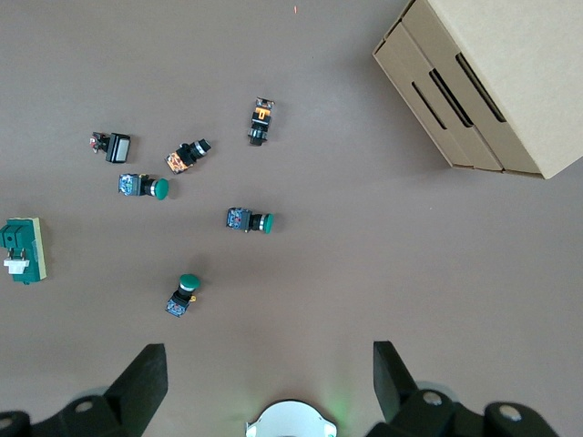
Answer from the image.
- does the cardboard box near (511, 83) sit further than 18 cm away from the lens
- yes
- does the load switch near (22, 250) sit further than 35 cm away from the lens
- yes
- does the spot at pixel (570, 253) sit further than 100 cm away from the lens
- no
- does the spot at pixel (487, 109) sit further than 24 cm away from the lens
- yes
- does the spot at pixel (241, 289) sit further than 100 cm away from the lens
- no
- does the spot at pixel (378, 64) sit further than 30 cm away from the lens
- yes
